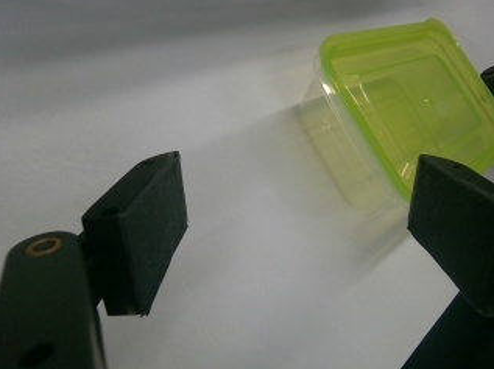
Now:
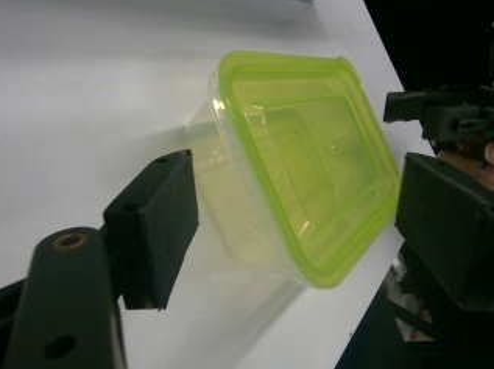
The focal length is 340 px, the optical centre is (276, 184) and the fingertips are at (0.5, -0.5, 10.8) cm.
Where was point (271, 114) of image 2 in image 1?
[370, 84]
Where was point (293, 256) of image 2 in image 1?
[405, 198]
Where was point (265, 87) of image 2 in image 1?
[361, 60]
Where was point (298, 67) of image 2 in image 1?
[387, 37]
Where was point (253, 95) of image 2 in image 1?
[351, 68]
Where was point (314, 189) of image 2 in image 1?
[416, 143]
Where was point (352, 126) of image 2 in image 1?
[450, 81]
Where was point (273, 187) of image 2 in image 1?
[379, 145]
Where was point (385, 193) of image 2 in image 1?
[491, 138]
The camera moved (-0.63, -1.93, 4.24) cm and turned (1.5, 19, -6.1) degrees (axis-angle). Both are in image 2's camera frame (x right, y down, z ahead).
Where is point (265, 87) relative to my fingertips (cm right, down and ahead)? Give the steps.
Match in image 1: (361, 60)
Lens distortion: small, but there's too little parallax to triangulate reliably
Estimated depth ≈ 16.3 cm
Right of the camera = (x - centre x) * depth / focal length = (265 - 276) * 16.3 / 340 = -0.5 cm
Down from the camera = (y - centre y) * depth / focal length = (87 - 184) * 16.3 / 340 = -4.7 cm
From the fingertips = (right, down, depth) - fingertips = (-0.5, -4.7, 16.3) - (0.5, -0.5, 10.8) = (-1.0, -4.2, 5.5) cm
Between the fingers? no
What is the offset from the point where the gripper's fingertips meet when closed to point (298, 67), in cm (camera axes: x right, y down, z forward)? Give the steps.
Match in image 1: (387, 37)
Lens distortion: small
Without the rotation = (387, 37) rotated by (-1.5, -19, 6.1) degrees = (284, 61)
Parallax in x = 284 - 298 = -14 px
Pixels from centre = 284 - 276 = 8 px
Depth = (focal length * move right - pixels from centre * move ahead) / parallax = (340 * (-0.63) - 8 * 4.24) / (-14) = (-214.2 - 33.92) / (-14) = -248.12 / (-14) = 17.7 cm
Right of the camera = (x - centre x) * depth / focal length = (298 - 276) * 17.7 / 340 = 1.1 cm
Down from the camera = (y - centre y) * depth / focal length = (67 - 184) * 17.7 / 340 = -6.1 cm
From the fingertips = (right, down, depth) - fingertips = (1.1, -6.1, 17.7) - (0.5, -0.5, 10.8) = (0.6, -5.6, 6.9) cm
Between the fingers? no
